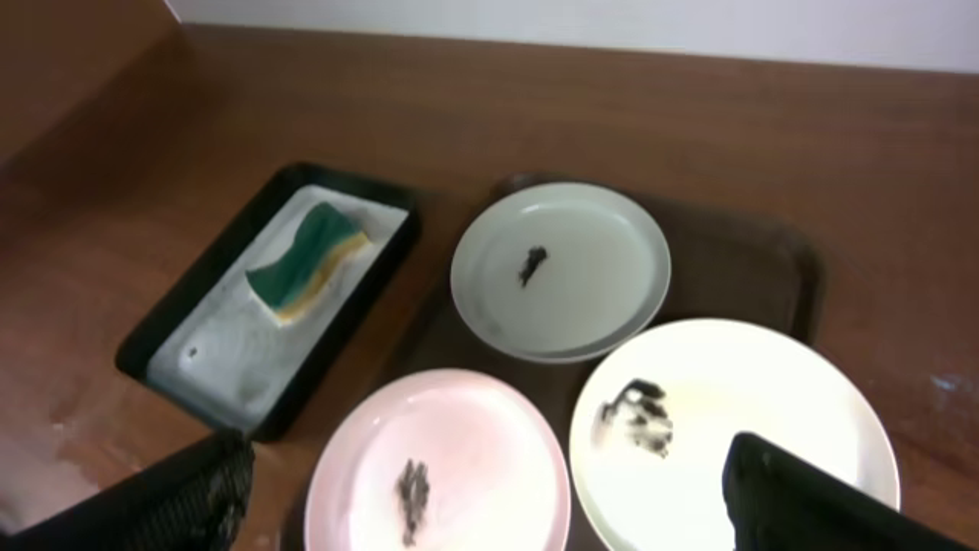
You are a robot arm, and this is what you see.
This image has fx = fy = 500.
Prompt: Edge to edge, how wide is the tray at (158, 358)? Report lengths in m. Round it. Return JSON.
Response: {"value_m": 0.28}

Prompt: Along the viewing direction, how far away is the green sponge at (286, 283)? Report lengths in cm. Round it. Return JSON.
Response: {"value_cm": 47}

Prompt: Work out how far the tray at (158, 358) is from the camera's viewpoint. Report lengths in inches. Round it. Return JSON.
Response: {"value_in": 19}

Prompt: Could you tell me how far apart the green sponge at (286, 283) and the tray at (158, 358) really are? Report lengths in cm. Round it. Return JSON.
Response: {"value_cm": 15}

